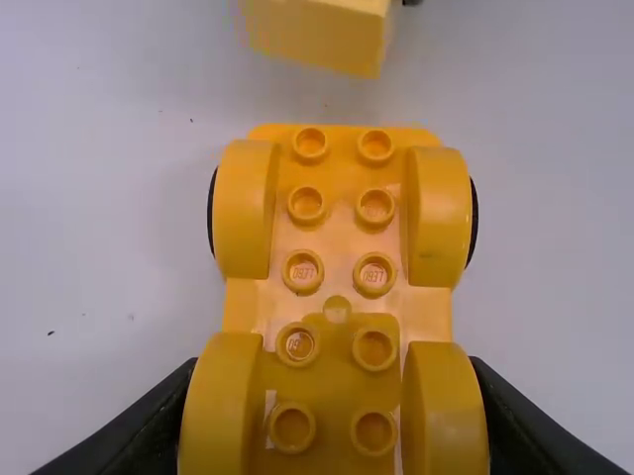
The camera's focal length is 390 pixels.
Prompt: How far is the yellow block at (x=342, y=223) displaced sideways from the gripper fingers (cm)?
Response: 0.3 centimetres to the right.

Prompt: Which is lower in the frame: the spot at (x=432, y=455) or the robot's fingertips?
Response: The spot at (x=432, y=455).

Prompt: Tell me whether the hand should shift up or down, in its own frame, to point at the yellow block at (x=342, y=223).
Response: Up.

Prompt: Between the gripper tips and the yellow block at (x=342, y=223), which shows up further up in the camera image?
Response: The yellow block at (x=342, y=223).

